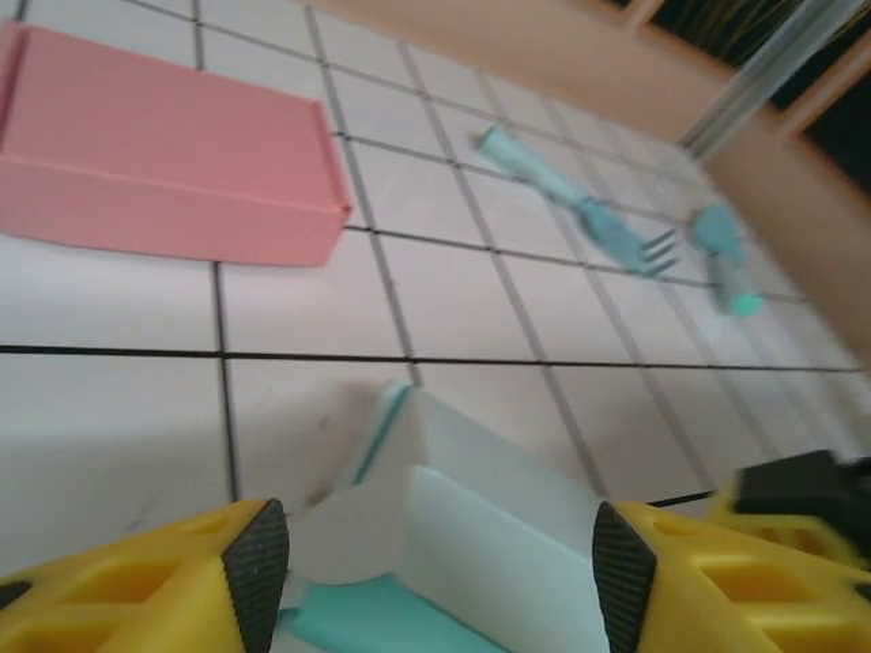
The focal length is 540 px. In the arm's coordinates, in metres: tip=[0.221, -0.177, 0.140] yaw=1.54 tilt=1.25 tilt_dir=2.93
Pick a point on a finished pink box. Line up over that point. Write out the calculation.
Finished pink box: at (131, 153)
Going straight down, the gripper lands: below the image
Offset right in the image: about -0.108 m
Offset up in the image: about 0.179 m
Image right, in the arm's axes = (cos(yaw), sin(yaw)) = (cos(1.54), sin(1.54)) = (0.031, 1.000)
Image up, in the arm's axes = (-sin(yaw), cos(yaw)) = (-1.000, 0.031)
Move = offset right * image right + offset up * image up = -0.108 * (0.031, 1.000) + 0.179 * (-1.000, 0.031) = (-0.182, -0.102) m
New position = tip + move = (0.221, -0.177) + (-0.182, -0.102) = (0.039, -0.279) m
Length of the move = sqrt((-0.182)^2 + (-0.102)^2) = 0.209 m
Lined up to begin with (within 0.02 m)? 0.209 >= 0.02, so no
